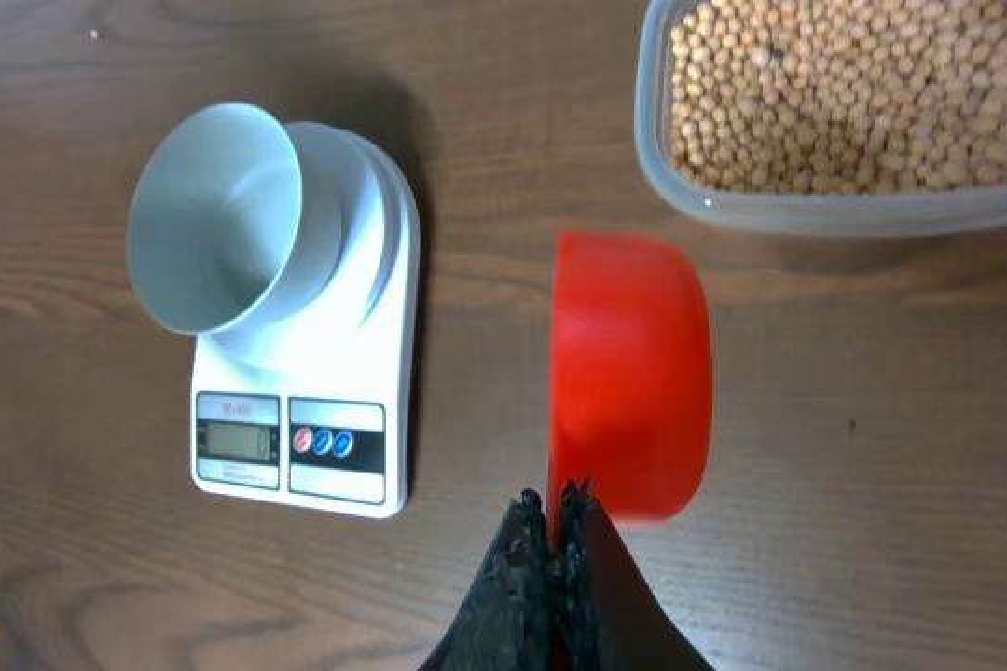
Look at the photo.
- Can I get the width of the red plastic scoop at (631,355)?
- approximately 0.030 m
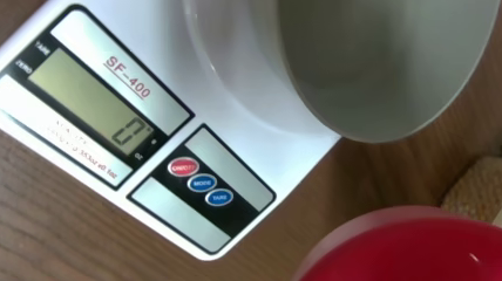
- Can I get the width of the display at (62,77)?
- approximately 0.018 m
